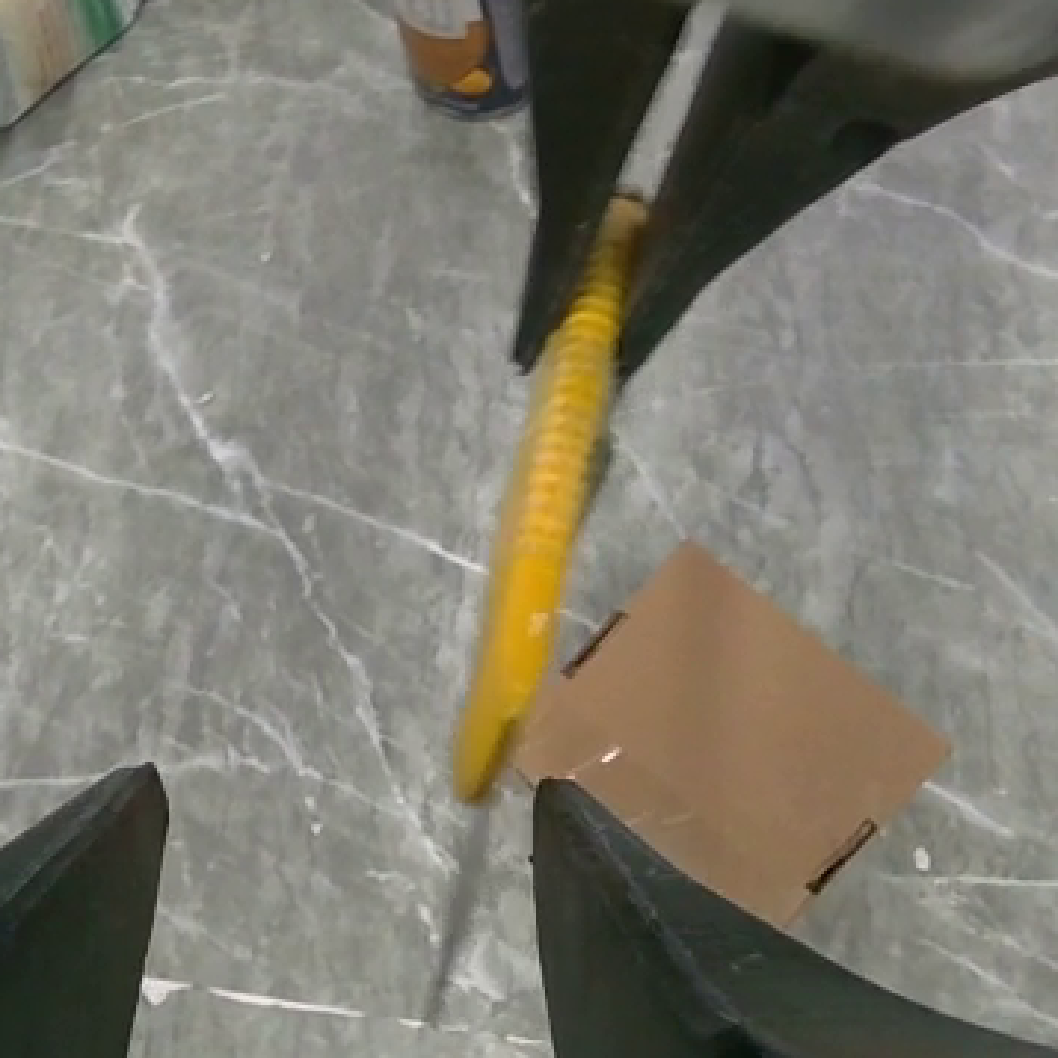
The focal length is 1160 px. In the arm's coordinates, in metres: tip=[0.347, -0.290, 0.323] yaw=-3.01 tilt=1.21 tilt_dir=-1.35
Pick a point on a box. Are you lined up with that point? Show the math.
Box: at (739, 748)
Spot straight below the gripper: (569, 967)
Offset right in the image ≈ 0.064 m
Offset up in the image ≈ 0.065 m
Image right, in the arm's axes = (cos(yaw), sin(yaw)) = (cos(-3.01), sin(-3.01)) = (-0.991, -0.131)
Image up, in the arm's axes = (-sin(yaw), cos(yaw)) = (0.131, -0.991)
Move = offset right × image right + offset up × image up = 0.064 × (-0.991, -0.131) + 0.065 × (0.131, -0.991) = (-0.055, -0.073) m
New position = tip + move = (0.347, -0.290) + (-0.055, -0.073) = (0.292, -0.363) m
Distance to move = √((-0.055)² + (-0.073)²) = 0.091 m
Lined up (within 0.02 m)? 0.091 ≥ 0.02, so no
